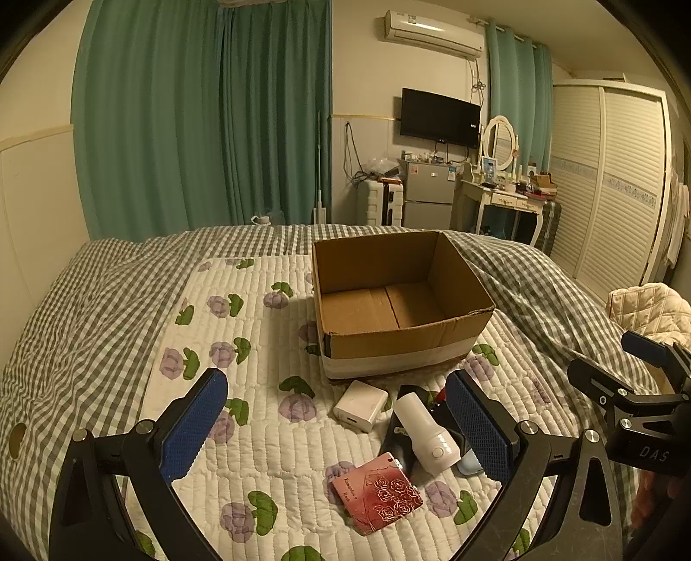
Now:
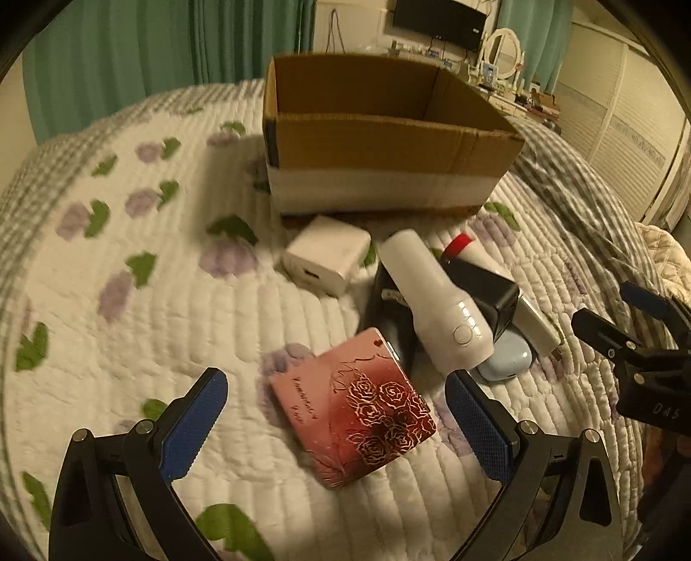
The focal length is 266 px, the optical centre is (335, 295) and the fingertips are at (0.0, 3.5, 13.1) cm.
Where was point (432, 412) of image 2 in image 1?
[422, 494]
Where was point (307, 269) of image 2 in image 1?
[349, 417]
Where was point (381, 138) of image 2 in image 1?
[393, 340]
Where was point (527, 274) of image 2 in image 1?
[500, 398]
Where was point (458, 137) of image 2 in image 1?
[442, 325]
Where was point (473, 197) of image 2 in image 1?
[461, 351]
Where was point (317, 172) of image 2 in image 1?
[355, 360]
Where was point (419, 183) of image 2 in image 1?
[419, 355]
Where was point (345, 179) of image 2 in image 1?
[371, 361]
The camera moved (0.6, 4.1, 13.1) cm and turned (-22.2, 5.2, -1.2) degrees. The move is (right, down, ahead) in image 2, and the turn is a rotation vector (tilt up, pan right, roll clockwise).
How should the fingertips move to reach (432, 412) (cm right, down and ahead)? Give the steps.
Match in image 1: (422, 494)
Lens distortion: too large to triangulate
Depth by eye ≈ 14.5 cm
Right of the camera ≈ 6.0 cm
Down from the camera ≈ 7.3 cm
Offset = (right, down, depth) - fingertips = (6.0, 7.3, 14.5) - (0.0, 3.5, 13.1) = (6.0, 3.8, 1.4) cm
Between the fingers? no
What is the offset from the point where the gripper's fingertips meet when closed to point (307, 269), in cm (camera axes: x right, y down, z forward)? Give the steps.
Match in image 1: (349, 417)
Lens distortion: too large to triangulate
Depth by eye ≈ 18.3 cm
Right of the camera = (x - centre x) × depth / focal length = (307 - 335) × 18.3 / 266 = -1.9 cm
Down from the camera = (y - centre y) × depth / focal length = (269 - 295) × 18.3 / 266 = -1.8 cm
Offset = (right, down, depth) - fingertips = (-1.9, -1.8, 18.3) - (0.0, 3.5, 13.1) = (-1.9, -5.3, 5.2) cm
Between the fingers? no
